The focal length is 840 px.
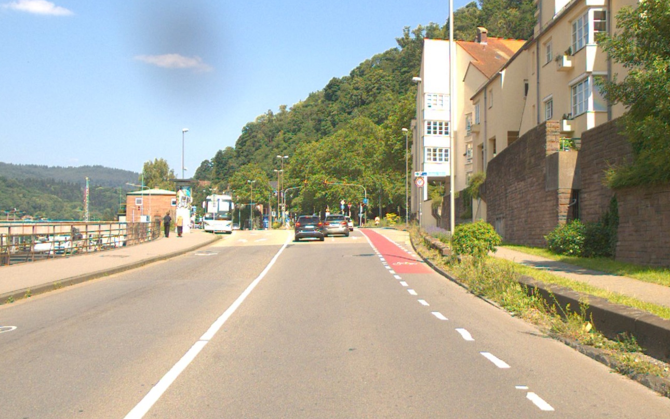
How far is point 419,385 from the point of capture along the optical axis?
7.90 m

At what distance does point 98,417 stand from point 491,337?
243 inches

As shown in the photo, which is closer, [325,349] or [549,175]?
[325,349]

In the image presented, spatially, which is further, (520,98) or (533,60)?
(520,98)

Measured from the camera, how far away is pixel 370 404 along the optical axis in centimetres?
695

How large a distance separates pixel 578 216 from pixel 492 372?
2041 cm

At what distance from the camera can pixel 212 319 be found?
1268cm

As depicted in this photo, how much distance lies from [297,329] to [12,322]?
455cm

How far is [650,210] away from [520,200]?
1355 cm

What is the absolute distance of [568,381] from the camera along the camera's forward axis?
821 cm

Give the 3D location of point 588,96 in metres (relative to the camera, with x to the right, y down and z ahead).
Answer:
(10.71, -4.56, 35.49)

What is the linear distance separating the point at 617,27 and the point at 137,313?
1052cm

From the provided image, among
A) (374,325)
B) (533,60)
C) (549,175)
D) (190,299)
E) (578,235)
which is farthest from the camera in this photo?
(533,60)

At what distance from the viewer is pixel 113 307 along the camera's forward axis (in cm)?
1458

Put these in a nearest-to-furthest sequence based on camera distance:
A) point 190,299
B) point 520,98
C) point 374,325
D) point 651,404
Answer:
point 651,404 < point 374,325 < point 190,299 < point 520,98

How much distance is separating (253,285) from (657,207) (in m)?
9.52

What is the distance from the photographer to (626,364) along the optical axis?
345 inches

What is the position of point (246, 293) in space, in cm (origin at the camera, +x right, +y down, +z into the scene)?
(-179, 163, 1702)

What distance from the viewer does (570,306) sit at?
462 inches

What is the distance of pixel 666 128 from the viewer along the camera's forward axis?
648 inches

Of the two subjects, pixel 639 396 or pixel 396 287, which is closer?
pixel 639 396

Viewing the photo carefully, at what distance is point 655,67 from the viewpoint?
16022mm

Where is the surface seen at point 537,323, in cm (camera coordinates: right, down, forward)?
(304, 162, 1255)
